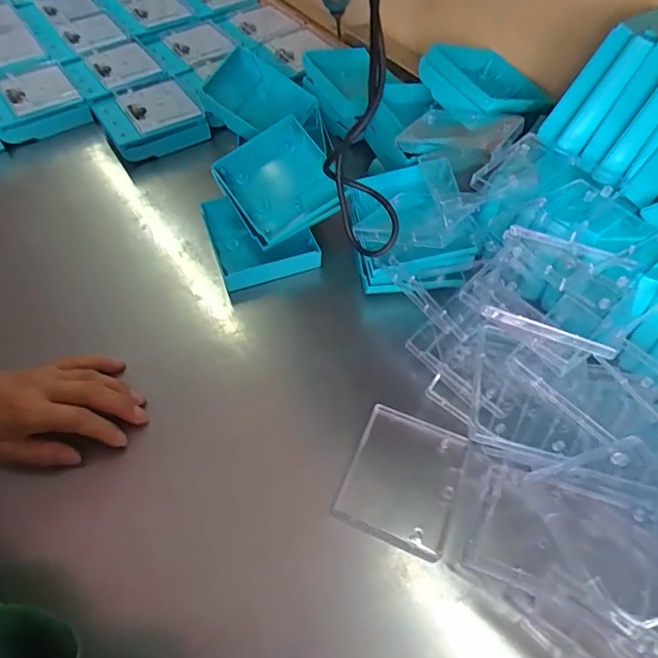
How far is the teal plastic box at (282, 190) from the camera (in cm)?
49.3
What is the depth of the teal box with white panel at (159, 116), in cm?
60.2
